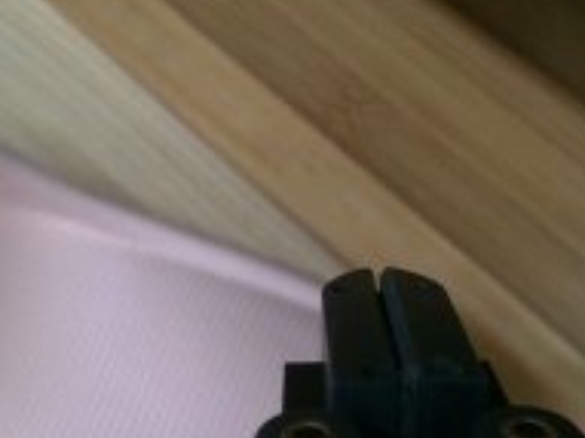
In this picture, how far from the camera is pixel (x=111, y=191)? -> 17.8 centimetres.
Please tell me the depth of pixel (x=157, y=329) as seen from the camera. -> 13.7 centimetres.
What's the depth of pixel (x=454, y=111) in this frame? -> 17.9 centimetres.
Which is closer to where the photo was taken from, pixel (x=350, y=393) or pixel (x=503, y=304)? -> Pixel (x=350, y=393).
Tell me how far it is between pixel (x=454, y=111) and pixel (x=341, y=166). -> 3.7 centimetres.
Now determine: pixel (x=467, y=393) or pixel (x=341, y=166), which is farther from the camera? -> Pixel (x=341, y=166).
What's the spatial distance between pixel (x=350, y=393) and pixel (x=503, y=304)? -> 8.8 centimetres.
